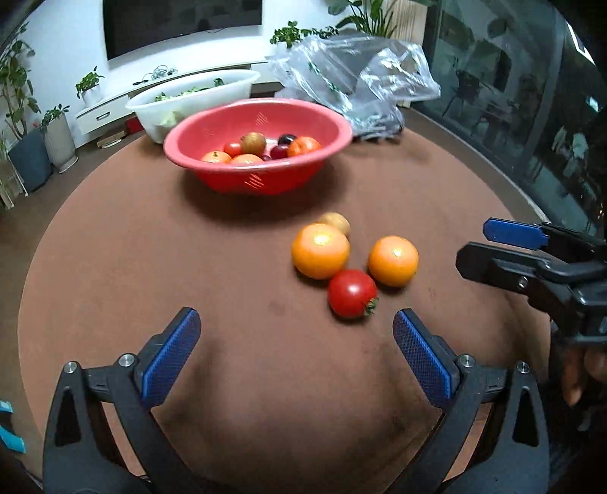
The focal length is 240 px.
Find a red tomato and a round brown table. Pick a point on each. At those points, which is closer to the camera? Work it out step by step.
Red tomato: pixel (352, 293), depth: about 13.5 cm
Round brown table: pixel (152, 266), depth: about 16.9 cm
Compare the depths: 13.5 < 16.9
Answer: red tomato
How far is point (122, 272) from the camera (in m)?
0.16
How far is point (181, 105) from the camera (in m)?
0.24
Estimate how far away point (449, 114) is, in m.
1.90
